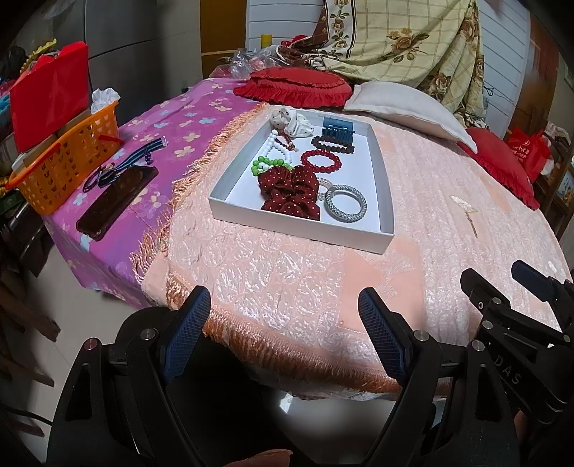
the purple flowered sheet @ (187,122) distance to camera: 19 inches
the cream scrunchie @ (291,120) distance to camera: 14 inches
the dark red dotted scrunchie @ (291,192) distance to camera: 10 inches
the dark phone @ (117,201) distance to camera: 11 inches
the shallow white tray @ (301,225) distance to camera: 9 inches
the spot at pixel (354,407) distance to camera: 23 inches
